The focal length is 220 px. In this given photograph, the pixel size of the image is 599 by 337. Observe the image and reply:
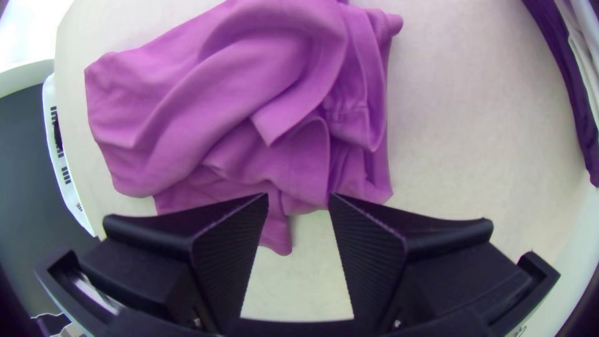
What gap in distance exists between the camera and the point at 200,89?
0.363 feet

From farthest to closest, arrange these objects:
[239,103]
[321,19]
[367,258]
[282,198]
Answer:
[282,198] > [239,103] > [321,19] > [367,258]

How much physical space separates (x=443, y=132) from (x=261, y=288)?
276 millimetres

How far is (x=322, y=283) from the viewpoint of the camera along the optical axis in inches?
8.13

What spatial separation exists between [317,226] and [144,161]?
16.9cm

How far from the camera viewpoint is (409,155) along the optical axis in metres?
0.14

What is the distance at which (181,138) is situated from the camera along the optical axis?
0.12 meters

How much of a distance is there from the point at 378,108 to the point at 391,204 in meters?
0.09

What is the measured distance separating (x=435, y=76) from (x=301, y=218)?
15.8 cm

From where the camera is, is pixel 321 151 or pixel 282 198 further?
pixel 282 198

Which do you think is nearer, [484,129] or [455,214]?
[484,129]

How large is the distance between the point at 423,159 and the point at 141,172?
24.6cm

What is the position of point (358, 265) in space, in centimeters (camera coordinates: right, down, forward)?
(2.2, 4.5, 6.8)

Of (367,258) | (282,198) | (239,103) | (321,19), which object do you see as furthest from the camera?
(282,198)

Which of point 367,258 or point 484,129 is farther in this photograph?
point 484,129

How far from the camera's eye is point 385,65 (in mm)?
123

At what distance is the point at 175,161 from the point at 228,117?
62mm

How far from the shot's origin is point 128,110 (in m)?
0.14

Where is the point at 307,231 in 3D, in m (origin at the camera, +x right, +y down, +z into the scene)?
(0.007, 0.080, 0.184)

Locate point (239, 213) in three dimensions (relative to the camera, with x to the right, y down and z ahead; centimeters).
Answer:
(-2.2, 2.5, 7.3)

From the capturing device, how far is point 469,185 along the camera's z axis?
0.14 m

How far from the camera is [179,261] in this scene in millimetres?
36

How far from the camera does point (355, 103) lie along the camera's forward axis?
0.11 metres
